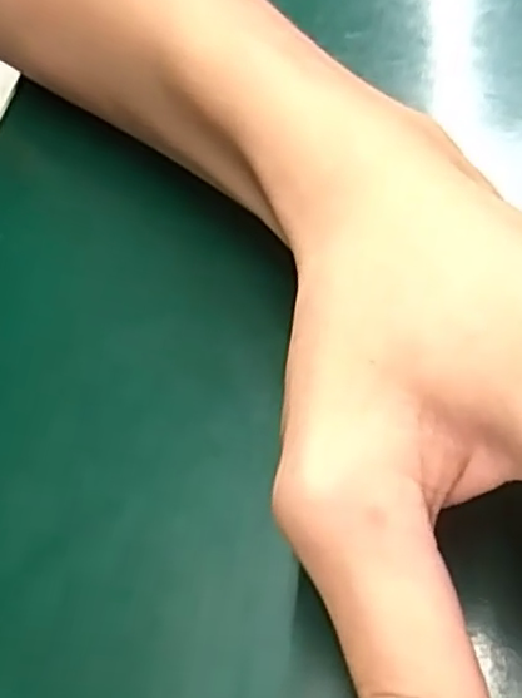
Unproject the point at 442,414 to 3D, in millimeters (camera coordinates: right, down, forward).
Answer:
(30, 11, 122)

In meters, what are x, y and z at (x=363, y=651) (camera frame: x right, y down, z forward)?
(0.017, 0.046, 0.117)

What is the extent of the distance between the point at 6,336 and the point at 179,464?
0.070m

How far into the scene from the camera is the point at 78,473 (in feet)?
0.638

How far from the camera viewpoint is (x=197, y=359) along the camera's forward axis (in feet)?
0.672

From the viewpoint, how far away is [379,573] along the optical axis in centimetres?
11.8

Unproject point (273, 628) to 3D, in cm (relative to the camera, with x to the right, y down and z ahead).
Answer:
(0.4, 5.8, 16.1)

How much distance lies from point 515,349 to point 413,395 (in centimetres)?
2.0

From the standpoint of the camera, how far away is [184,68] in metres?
0.198

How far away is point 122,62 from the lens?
0.732ft

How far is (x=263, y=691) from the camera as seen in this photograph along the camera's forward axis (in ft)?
0.507

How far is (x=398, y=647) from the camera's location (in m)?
0.115

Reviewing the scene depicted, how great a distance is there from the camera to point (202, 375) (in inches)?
7.92

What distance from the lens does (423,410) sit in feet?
0.406
